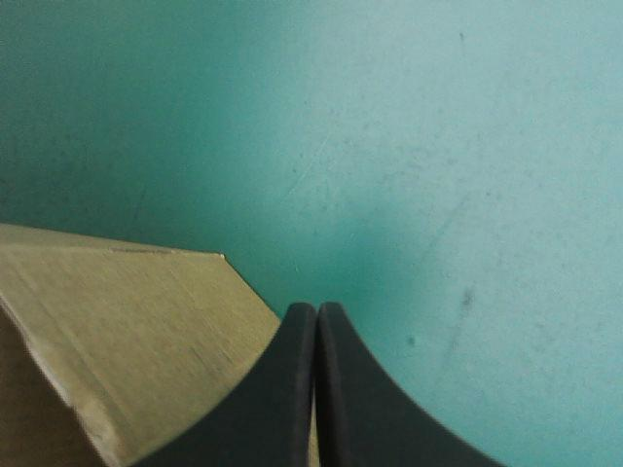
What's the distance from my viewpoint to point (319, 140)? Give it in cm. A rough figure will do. I'd say 27 centimetres.
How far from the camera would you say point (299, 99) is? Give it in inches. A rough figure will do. Roughly 11 inches.
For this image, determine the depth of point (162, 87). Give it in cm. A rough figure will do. About 28 centimetres.
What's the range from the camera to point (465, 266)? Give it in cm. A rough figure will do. I'd estimate 26 centimetres.
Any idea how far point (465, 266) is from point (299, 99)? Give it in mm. approx 128 millimetres
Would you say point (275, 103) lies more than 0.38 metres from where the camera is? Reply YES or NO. NO
